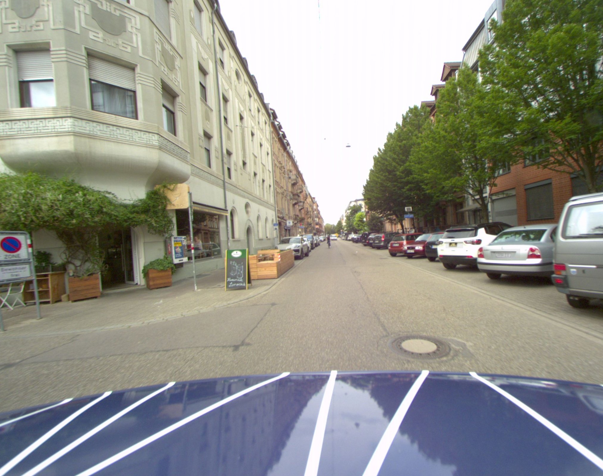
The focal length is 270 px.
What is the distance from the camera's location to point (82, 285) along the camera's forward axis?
343 inches

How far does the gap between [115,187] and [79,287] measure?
10.3ft

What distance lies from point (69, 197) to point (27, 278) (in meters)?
2.47

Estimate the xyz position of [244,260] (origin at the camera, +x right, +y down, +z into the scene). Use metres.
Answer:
(-1.69, 0.70, 8.73)

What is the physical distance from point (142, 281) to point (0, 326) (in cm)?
328

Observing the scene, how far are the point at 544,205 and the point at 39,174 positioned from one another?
78.4 feet

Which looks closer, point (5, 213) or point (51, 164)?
point (5, 213)

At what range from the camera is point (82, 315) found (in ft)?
25.5

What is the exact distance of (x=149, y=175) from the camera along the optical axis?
952cm

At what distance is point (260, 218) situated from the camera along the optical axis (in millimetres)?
24954

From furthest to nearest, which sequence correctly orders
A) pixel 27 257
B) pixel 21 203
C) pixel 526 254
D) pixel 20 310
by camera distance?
pixel 20 310, pixel 21 203, pixel 27 257, pixel 526 254

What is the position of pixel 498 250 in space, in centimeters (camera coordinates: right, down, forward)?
(526, 32, 656)

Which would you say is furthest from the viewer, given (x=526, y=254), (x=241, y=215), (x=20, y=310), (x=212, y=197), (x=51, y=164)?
(x=241, y=215)

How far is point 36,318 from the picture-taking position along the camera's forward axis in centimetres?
783

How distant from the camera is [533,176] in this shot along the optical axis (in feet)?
53.1

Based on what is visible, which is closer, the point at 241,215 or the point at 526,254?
the point at 526,254

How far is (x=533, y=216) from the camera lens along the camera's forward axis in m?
16.5

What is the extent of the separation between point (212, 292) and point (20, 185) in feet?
18.5

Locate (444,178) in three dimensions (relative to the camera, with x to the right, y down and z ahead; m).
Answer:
(9.01, -3.69, 15.87)

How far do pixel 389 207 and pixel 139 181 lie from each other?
28231 mm

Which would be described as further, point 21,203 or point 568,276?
point 21,203

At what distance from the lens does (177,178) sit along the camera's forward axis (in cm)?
1072

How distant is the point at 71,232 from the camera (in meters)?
8.16
